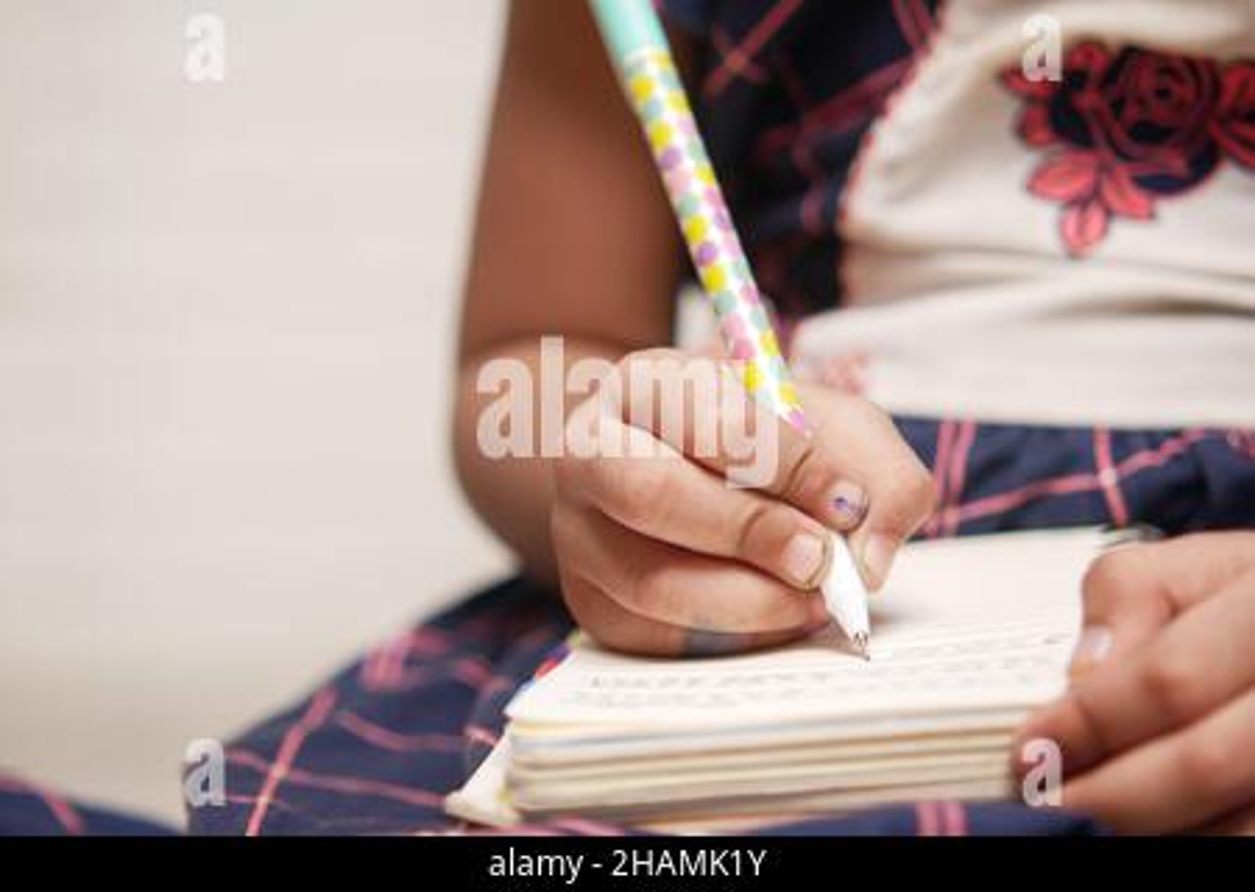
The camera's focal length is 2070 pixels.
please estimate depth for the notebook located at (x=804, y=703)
34.3 centimeters
